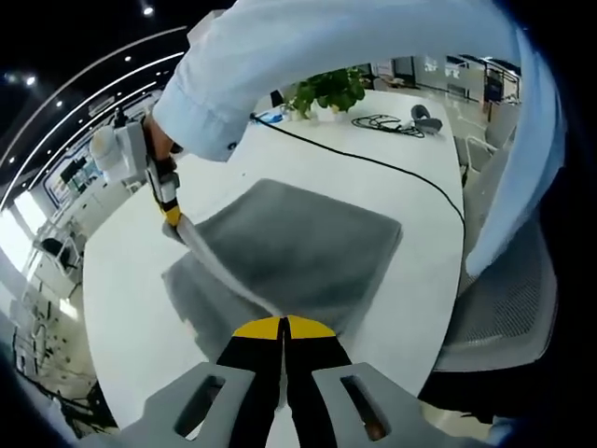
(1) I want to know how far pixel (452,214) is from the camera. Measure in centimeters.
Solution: 32.1 cm
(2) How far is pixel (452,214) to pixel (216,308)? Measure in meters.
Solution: 0.493 m
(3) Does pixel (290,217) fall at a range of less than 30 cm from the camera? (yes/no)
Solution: No
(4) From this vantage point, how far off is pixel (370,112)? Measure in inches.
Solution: 33.6 in
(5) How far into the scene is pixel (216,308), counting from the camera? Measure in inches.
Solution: 11.1 in
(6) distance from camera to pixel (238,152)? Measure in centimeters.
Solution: 72.1 cm
